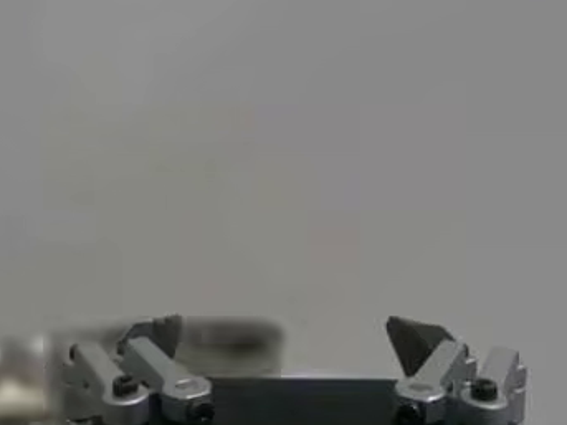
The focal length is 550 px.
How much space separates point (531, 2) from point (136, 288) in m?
0.562

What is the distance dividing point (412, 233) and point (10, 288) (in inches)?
23.01

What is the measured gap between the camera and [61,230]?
766 millimetres

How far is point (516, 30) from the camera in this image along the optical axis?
0.563 m

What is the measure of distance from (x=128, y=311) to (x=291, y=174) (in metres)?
0.283

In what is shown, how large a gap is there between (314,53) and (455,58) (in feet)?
0.521

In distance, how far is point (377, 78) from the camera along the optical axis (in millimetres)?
614

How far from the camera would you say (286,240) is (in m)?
0.637

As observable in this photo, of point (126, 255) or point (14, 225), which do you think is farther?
point (14, 225)

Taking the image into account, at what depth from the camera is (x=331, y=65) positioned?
636 millimetres

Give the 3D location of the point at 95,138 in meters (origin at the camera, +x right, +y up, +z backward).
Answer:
(-0.266, 0.105, -0.759)

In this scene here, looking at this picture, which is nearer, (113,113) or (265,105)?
(265,105)

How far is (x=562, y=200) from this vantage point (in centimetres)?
53.8

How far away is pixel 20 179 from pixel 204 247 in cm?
33.8

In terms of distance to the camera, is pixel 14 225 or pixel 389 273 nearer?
pixel 389 273

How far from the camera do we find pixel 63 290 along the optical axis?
2.475 ft

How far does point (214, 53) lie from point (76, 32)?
0.221 metres

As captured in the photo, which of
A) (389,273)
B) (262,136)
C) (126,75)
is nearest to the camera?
(389,273)

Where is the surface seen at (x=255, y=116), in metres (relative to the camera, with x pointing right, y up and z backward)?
(-0.035, 0.117, -0.666)

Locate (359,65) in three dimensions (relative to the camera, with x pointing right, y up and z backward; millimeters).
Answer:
(85, 167, -622)

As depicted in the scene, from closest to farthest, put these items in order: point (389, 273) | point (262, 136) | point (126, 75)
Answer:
1. point (389, 273)
2. point (262, 136)
3. point (126, 75)

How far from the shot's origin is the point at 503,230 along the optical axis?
554 mm

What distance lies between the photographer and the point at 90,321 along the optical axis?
733 millimetres
